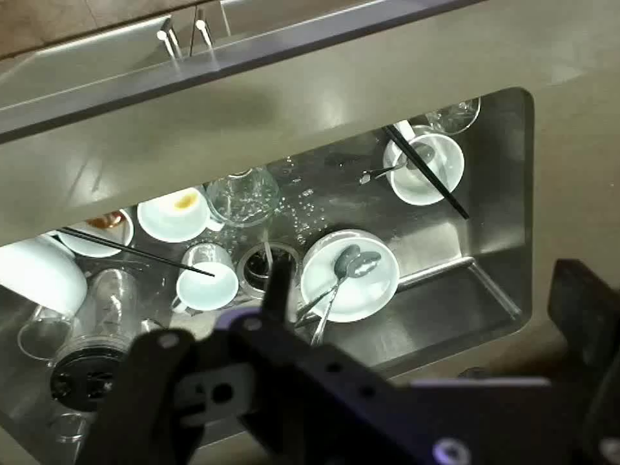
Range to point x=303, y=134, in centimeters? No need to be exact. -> 46 centimeters
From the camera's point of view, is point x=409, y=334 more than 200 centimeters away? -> nope
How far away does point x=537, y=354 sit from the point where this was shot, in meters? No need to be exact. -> 0.71 meters
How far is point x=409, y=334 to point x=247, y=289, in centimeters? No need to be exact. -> 27 centimeters
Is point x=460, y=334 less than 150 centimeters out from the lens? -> yep
